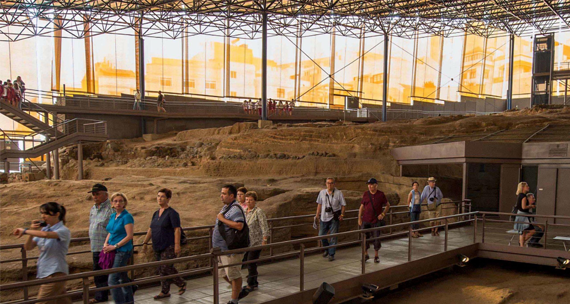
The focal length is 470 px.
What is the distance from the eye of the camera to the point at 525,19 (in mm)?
35625

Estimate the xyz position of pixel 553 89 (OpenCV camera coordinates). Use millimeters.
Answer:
(22825, -5278, 39531)

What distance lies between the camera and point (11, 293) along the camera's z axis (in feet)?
21.1

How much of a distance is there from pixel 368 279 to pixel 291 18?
31805mm

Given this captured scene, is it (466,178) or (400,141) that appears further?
(400,141)

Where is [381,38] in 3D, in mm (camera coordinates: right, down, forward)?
(8552, -10014, 41031)

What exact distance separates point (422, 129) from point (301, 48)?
21844mm

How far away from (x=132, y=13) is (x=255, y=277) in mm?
27231

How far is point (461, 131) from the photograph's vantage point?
1798 centimetres

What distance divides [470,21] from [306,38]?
13157mm

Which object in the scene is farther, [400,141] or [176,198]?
[400,141]

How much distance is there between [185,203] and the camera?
35.3ft

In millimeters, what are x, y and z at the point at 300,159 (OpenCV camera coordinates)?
(570, 270, 17125)

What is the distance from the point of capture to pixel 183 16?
3145 centimetres

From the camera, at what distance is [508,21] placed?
36875mm

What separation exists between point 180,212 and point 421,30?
37987 millimetres

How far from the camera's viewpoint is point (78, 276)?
12.6ft

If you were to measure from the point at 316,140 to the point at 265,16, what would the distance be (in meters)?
10.1

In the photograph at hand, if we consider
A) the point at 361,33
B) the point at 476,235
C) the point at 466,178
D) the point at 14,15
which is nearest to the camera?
the point at 476,235

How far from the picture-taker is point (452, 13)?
35.1 metres

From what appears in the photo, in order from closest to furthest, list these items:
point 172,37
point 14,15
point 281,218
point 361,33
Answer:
1. point 281,218
2. point 14,15
3. point 172,37
4. point 361,33

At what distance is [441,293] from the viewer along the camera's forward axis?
8.06 metres

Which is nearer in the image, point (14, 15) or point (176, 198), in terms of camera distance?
point (176, 198)
